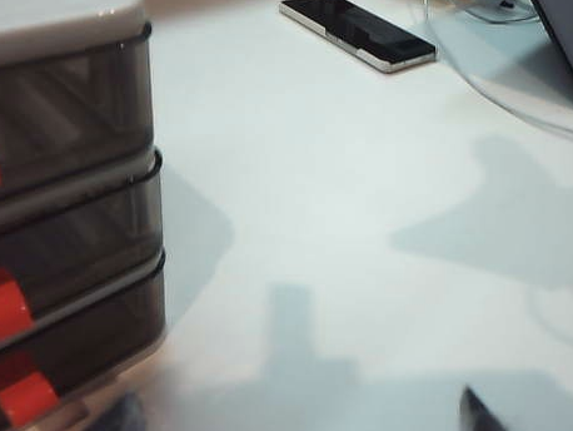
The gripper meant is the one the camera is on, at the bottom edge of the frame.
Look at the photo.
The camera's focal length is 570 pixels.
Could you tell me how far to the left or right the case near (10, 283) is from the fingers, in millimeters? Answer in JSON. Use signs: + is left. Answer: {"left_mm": 98}
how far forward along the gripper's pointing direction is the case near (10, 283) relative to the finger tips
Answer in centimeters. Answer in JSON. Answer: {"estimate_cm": 7.4}
